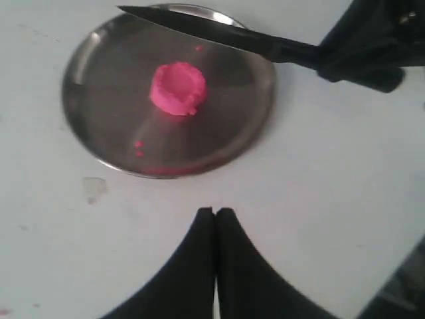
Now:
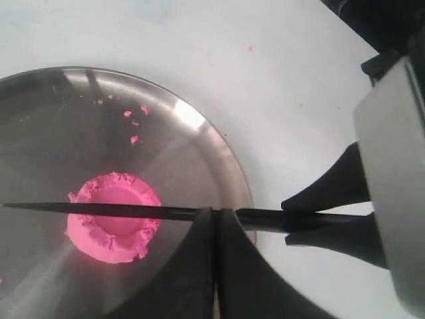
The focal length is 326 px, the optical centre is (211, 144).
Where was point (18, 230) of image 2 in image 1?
[125, 91]
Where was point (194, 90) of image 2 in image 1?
[248, 17]
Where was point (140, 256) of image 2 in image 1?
[191, 113]
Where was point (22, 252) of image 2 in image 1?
[126, 102]
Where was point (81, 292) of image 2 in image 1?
[155, 126]
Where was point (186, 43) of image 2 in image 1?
out of view
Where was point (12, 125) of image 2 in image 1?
[126, 38]
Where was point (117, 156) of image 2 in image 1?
[184, 58]
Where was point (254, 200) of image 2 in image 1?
[283, 92]
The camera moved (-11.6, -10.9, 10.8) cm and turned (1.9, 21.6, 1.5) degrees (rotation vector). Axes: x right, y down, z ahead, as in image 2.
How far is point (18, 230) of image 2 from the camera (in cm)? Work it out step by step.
Match in image 1: (125, 91)
Lens distortion: small
Without the rotation = (125, 91) rotated by (-1.9, -21.6, -1.5) degrees = (-30, 97)
Parallax in y = 97 - 230 = -133 px
Pixels from centre = 97 - 144 = -47 px
Depth = (focal length × move down - pixels from centre × move ahead) / parallax = (326 × (-10.9) - (-47) × 10.8) / (-133) = (-3553.4 - (-507.6)) / (-133) = -3045.8 / (-133) = 22.9 cm
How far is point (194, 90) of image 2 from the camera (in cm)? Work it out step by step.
Match in image 1: (248, 17)
Lens distortion: small
Without the rotation = (248, 17) rotated by (-1.9, -21.6, -1.5) degrees = (120, 26)
Parallax in x = 120 - 194 = -74 px
Pixels from centre = 120 - 211 = -91 px
Depth = (focal length × move right - pixels from centre × move ahead) / parallax = (326 × (-11.6) - (-91) × 10.8) / (-74) = (-3781.6 - (-982.8)) / (-74) = -2798.8 / (-74) = 37.8 cm
